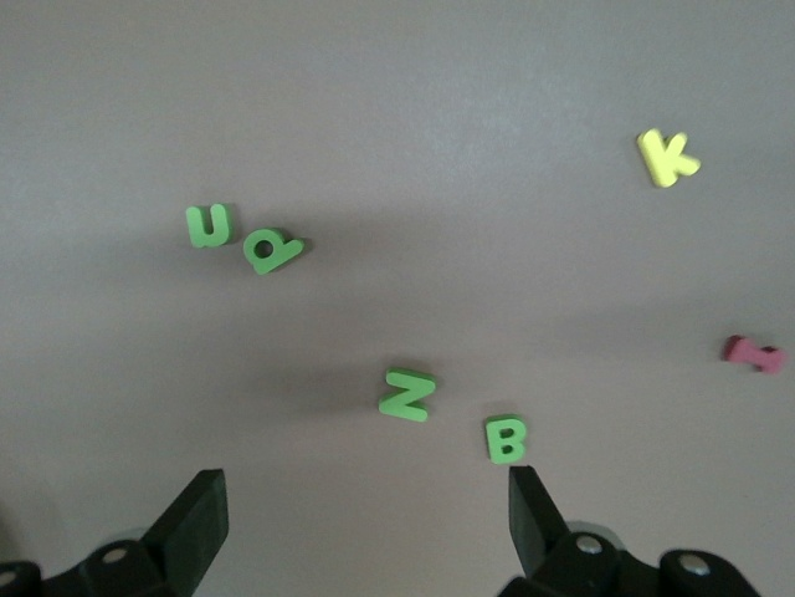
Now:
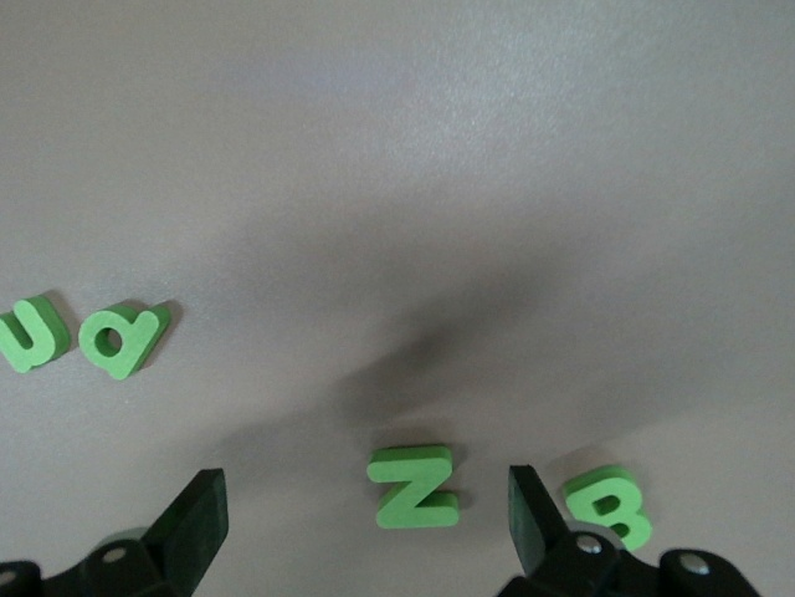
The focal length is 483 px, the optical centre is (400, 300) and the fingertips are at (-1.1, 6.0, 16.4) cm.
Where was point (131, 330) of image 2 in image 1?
[281, 247]
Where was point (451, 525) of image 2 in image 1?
[421, 421]
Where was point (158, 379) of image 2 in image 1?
[283, 280]
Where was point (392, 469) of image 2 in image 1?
[401, 379]
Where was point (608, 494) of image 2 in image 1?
[508, 427]
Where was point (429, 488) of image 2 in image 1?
[417, 396]
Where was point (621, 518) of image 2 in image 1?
[511, 442]
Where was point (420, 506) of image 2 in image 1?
[408, 405]
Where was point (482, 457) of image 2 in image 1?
[450, 389]
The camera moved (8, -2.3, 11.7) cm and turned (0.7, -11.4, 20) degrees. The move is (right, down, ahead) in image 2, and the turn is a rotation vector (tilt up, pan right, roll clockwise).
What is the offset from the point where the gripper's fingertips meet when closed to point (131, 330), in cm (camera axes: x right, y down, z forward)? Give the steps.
Same point in image 1: (281, 247)
Lens distortion: small
Corrected for the turn = (281, 247) rotated by (-0.7, 11.4, -20) degrees = (368, 281)
Parallax in x = 368 - 131 = 237 px
Pixels from centre = 368 - 400 = -32 px
Depth = (focal length · move right - pixels from centre · move ahead) / parallax = (483 · 8 - (-32) · 11.7) / 237 = (3864 - (-374.4)) / 237 = 4238.4 / 237 = 17.9 cm
Right of the camera = (x - centre x) · depth / focal length = (131 - 400) · 17.9 / 483 = -10.0 cm
Down from the camera = (y - centre y) · depth / focal length = (330 - 300) · 17.9 / 483 = 1.1 cm
From the fingertips = (right, down, depth) - fingertips = (-10.0, 1.1, 17.9) - (-1.1, 6.0, 16.4) = (-8.9, -4.9, 1.5) cm
Would closing now pinch that exact spot? no
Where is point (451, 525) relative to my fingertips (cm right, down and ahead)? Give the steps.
Same point in image 1: (421, 421)
Lens distortion: small
Corrected for the turn = (421, 421) rotated by (-0.7, 11.4, -20) degrees = (561, 400)
Parallax in y = 400 - 525 = -125 px
Pixels from centre = 400 - 300 = 100 px
Depth = (focal length · move down - pixels from centre · move ahead) / parallax = (483 · (-2.3) - 100 · 11.7) / (-125) = (-1110.9 - 1170) / (-125) = -2280.9 / (-125) = 18.2 cm
Right of the camera = (x - centre x) · depth / focal length = (451 - 400) · 18.2 / 483 = 1.9 cm
Down from the camera = (y - centre y) · depth / focal length = (525 - 300) · 18.2 / 483 = 8.5 cm
From the fingertips = (right, down, depth) - fingertips = (1.9, 8.5, 18.2) - (-1.1, 6.0, 16.4) = (3.0, 2.5, 1.8) cm
Would closing now pinch that exact spot? no
